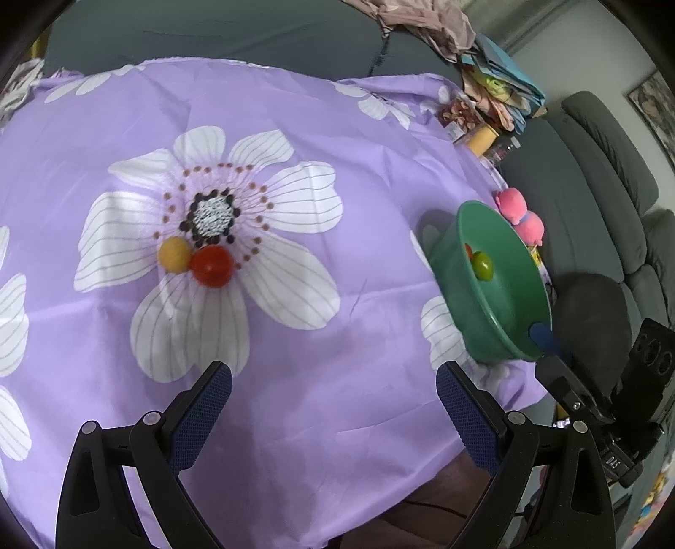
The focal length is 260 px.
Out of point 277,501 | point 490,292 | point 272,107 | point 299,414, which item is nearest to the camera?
point 277,501

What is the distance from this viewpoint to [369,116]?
1.287ft

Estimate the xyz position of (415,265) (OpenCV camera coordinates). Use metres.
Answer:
(0.078, -0.024, 0.246)

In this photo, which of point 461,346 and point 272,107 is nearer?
point 461,346

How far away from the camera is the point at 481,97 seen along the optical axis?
1.732ft

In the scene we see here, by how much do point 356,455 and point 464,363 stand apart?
0.136m

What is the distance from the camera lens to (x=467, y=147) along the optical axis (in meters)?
0.637

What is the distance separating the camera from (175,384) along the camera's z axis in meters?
0.140

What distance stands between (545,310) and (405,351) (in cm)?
24.3

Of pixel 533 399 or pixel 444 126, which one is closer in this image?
pixel 533 399

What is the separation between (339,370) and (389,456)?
0.263 feet

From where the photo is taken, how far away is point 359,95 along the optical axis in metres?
0.419

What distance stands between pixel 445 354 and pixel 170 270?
0.246 metres

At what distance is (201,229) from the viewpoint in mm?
191

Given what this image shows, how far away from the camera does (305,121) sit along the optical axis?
30.7 centimetres

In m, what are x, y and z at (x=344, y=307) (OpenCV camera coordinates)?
(0.007, 0.015, 0.217)

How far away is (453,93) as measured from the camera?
0.497 metres

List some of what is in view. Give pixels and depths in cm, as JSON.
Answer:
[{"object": "purple tablecloth", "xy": [345, 139], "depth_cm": 31.9}, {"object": "red tomato", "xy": [211, 265], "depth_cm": 16.6}]
